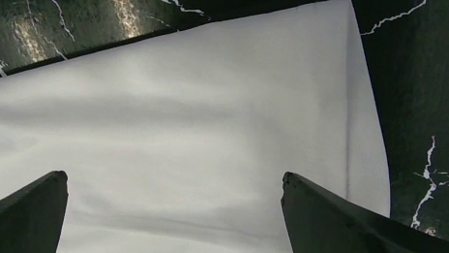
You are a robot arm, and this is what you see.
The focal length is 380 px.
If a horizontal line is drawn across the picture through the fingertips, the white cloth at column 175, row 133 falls above it.
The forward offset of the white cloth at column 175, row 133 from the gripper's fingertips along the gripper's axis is 1.9 inches.
